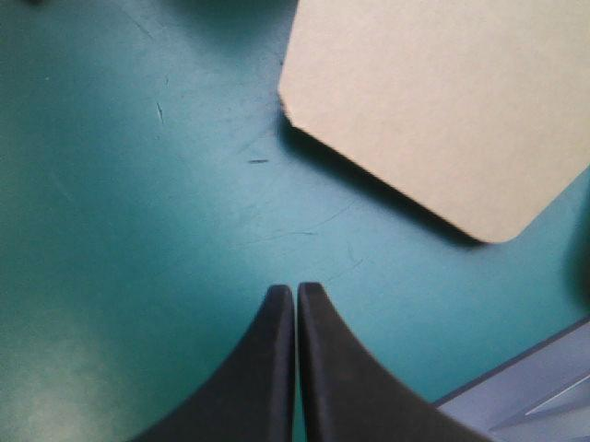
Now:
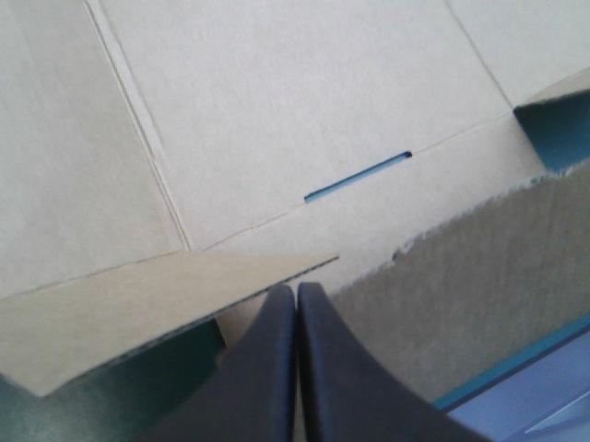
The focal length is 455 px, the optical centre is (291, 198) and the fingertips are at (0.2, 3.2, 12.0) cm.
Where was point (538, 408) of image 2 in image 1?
[538, 392]
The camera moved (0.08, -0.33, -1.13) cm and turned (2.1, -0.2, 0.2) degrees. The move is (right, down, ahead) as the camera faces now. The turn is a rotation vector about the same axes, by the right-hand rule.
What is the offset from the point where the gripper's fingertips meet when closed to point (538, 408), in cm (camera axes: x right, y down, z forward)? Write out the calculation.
Same point in image 1: (538, 392)
Lens distortion: small
With the camera's turn undone = (538, 392) rotated by (-2.1, 0.2, -0.2) degrees = (545, 412)
Disparity in x = 545 - 538 = 7 px, too small to triangulate
Estimated depth ≈ 20.4 cm
Right of the camera = (x - centre x) × depth / focal length = (538 - 291) × 20.4 / 455 = 11.1 cm
Down from the camera = (y - centre y) × depth / focal length = (408 - 198) × 20.4 / 455 = 9.4 cm
From the fingertips = (right, down, depth) - fingertips = (11.1, 9.4, 20.4) - (0.2, 3.2, 12.0) = (10.9, 6.2, 8.4) cm
Would the fingertips close on that exact spot? no
